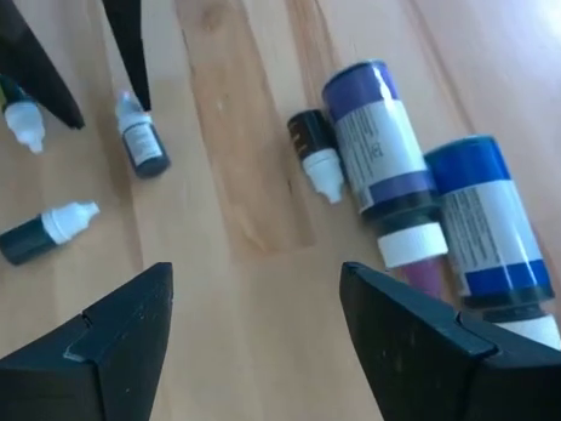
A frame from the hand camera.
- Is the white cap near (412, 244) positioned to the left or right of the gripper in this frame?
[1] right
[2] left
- [1]
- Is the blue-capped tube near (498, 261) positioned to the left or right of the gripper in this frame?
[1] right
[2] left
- [1]
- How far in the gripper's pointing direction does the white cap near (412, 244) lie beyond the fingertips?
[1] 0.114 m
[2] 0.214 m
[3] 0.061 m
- [3]
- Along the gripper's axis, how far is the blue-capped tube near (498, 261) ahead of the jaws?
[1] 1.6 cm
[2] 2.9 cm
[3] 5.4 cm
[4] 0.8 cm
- [3]
